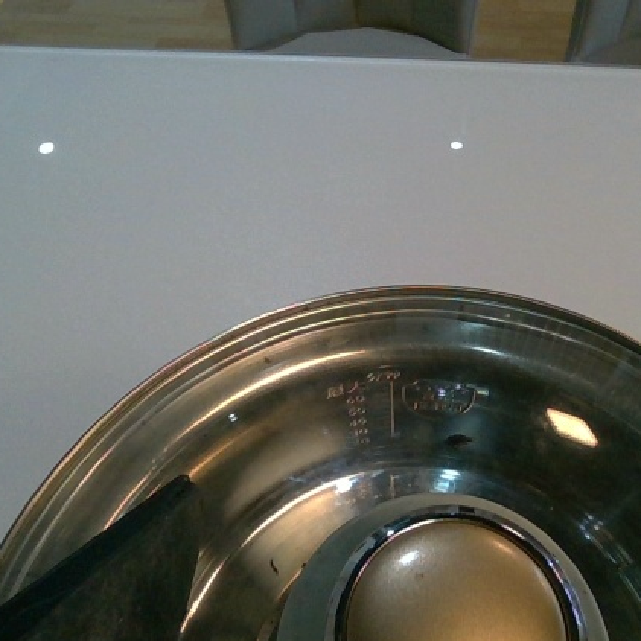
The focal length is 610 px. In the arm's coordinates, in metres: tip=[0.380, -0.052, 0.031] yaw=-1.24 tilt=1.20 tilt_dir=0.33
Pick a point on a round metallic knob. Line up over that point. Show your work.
Round metallic knob: pixel (456, 634)
Where the gripper would land: (438, 532)
Error right in the picture ≈ 0.002 m
Error up in the picture ≈ -0.018 m
Picture right, in the arm's axes = (cos(yaw), sin(yaw)) = (cos(-1.24), sin(-1.24)) = (0.325, -0.946)
Picture up, in the arm's axes = (-sin(yaw), cos(yaw)) = (0.946, 0.325)
Move = error right × picture right + error up × picture up = 0.002 × (0.325, -0.946) + (-0.018) × (0.946, 0.325) = (-0.016, -0.008) m
Target = tip + move = (0.380, -0.052) + (-0.016, -0.008) = (0.364, -0.060) m
Distance to move = √((-0.016)² + (-0.008)²) = 0.018 m
Lined up already (within 0.02 m)? 0.018 < 0.02, so yes
